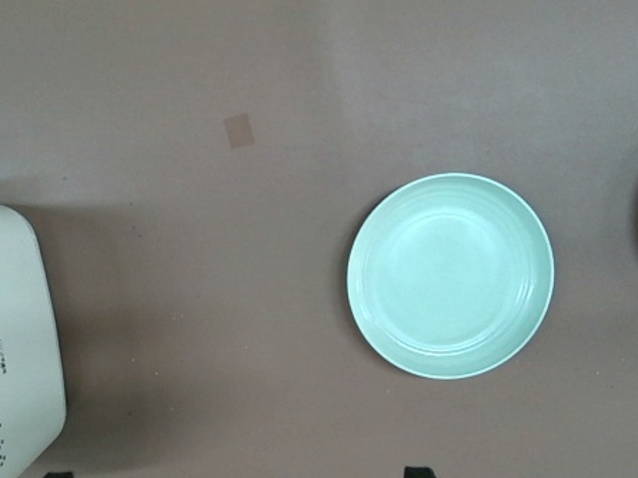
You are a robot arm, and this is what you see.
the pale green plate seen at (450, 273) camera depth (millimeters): 546
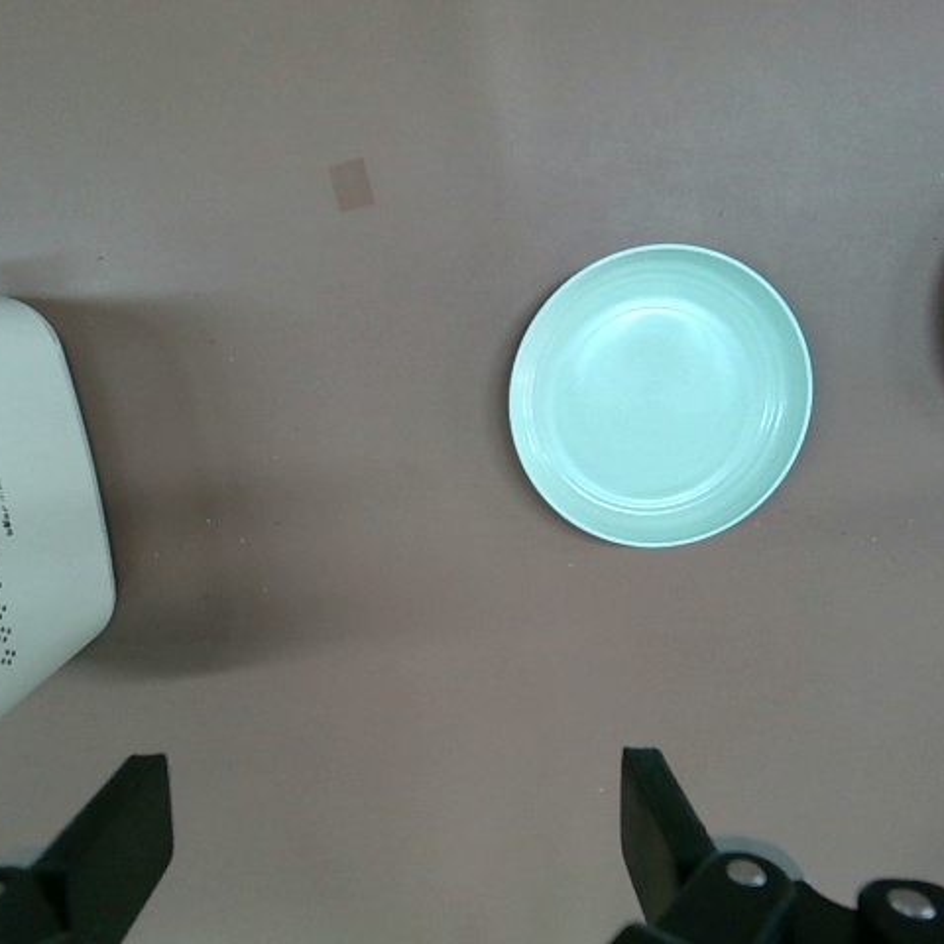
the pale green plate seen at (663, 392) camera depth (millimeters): 517
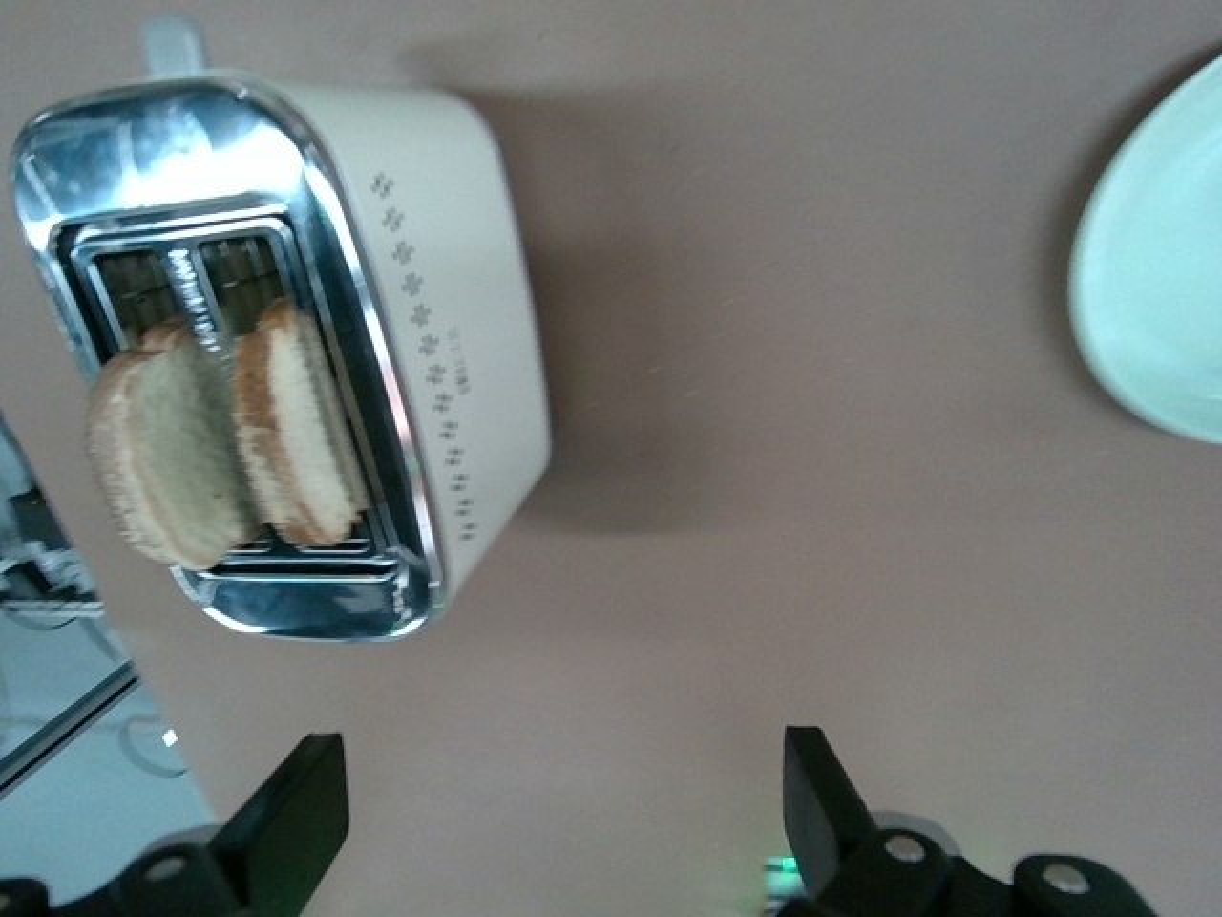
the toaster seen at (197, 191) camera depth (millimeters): 272
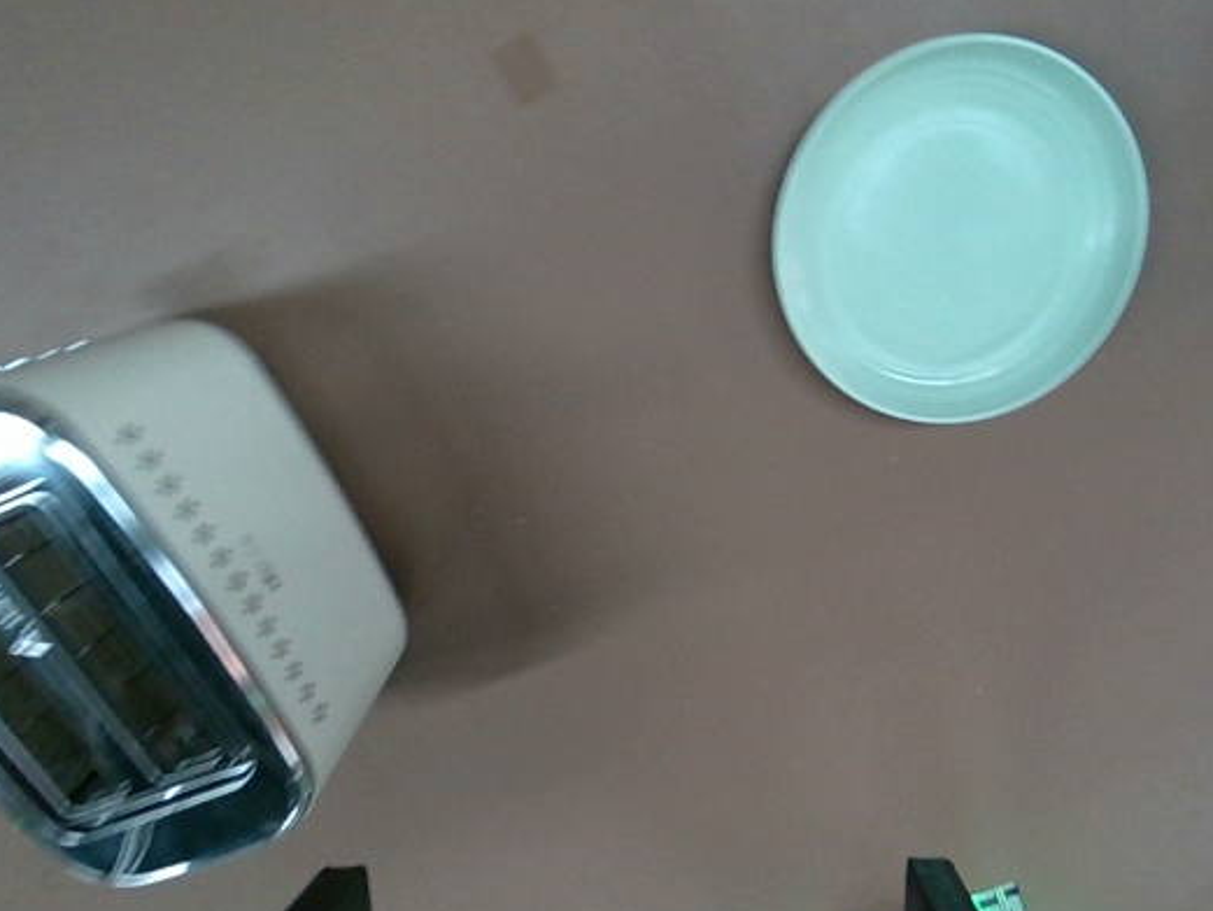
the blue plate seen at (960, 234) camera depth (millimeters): 498
